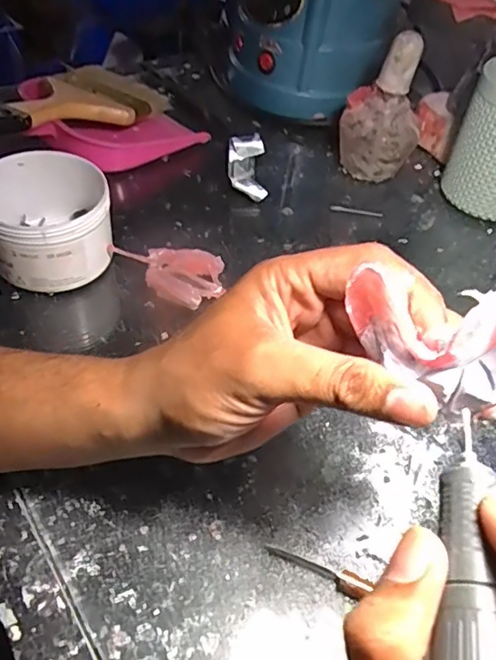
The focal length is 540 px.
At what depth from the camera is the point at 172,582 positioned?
0.883ft

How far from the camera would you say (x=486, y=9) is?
0.46m

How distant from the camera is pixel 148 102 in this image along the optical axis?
1.849 feet

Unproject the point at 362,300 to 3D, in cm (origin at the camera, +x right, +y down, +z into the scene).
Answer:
(4.2, -1.0, 20.3)

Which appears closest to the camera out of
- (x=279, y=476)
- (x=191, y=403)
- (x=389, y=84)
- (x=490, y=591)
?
(x=490, y=591)

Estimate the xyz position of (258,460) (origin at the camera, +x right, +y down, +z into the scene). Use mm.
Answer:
(7, 80, 324)

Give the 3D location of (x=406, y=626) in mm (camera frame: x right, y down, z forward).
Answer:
(39, 74, 128)

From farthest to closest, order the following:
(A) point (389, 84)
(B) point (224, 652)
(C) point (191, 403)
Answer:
(A) point (389, 84) > (B) point (224, 652) > (C) point (191, 403)

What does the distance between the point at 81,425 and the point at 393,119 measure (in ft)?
1.38

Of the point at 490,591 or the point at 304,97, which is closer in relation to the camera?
the point at 490,591

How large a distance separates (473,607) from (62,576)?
0.705ft

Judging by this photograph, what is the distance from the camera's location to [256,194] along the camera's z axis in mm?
500

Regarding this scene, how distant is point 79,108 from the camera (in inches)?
19.97

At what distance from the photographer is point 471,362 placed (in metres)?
0.19

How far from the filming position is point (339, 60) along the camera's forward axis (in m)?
0.58

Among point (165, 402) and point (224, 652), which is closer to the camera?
point (165, 402)

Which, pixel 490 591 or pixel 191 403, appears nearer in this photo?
pixel 490 591

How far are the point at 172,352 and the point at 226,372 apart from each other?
35mm

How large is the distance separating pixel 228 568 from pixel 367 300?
0.17m

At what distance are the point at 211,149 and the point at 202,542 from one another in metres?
0.41

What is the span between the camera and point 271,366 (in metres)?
0.20

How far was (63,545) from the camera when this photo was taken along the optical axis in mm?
278

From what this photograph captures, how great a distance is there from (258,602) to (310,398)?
0.14m
